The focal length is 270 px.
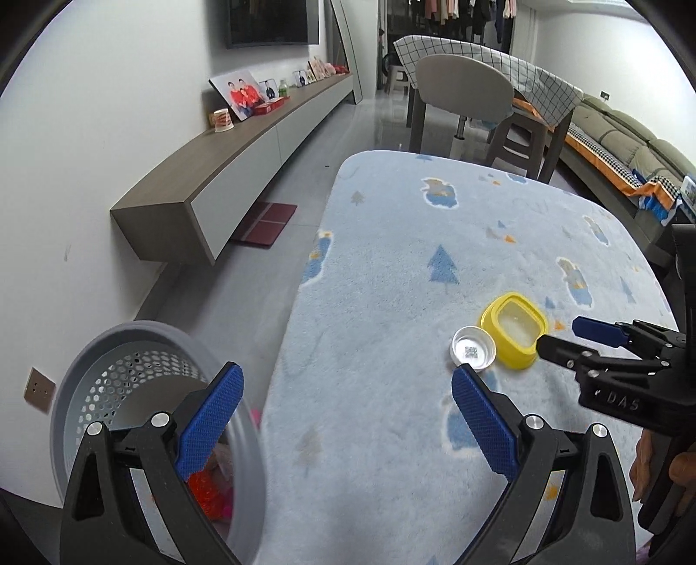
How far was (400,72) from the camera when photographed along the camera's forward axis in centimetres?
277.7

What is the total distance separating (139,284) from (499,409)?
0.920 metres

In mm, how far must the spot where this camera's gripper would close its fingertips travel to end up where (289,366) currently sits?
88

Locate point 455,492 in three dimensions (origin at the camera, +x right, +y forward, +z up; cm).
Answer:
(7.6, 13.8, -14.3)

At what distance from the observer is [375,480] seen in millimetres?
148

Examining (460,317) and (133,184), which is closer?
(460,317)

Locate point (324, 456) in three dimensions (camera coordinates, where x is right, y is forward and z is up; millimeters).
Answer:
(-17, 159, -114)

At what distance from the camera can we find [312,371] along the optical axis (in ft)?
0.655

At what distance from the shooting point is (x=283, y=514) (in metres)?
0.129

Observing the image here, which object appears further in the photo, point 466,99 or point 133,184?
point 466,99

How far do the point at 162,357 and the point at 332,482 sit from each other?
8.12 inches

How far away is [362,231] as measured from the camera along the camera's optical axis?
301 millimetres

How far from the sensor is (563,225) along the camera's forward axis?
336 mm

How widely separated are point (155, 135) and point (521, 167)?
5.591 ft

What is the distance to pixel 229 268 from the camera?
0.862 m

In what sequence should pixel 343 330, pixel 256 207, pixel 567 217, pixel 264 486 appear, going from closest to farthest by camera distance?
pixel 264 486
pixel 343 330
pixel 567 217
pixel 256 207

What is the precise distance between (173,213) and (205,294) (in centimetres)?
36.9

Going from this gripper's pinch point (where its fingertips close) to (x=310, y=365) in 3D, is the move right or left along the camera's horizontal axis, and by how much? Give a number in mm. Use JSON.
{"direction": "left", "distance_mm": 30}

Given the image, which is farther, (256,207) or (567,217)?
(256,207)

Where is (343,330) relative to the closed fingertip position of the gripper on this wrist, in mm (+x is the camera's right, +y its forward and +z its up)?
(-4, 92, 2)

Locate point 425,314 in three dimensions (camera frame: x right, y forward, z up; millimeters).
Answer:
(69, 234, -21)

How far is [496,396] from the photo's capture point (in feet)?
0.267

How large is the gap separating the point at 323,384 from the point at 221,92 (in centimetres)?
109.6

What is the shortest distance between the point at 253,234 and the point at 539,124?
155.4 cm

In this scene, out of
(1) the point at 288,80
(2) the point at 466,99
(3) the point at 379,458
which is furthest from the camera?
(1) the point at 288,80

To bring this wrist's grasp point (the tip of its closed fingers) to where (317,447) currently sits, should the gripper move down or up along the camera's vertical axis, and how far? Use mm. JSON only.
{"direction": "down", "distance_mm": 75}

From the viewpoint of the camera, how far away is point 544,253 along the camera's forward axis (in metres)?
0.290
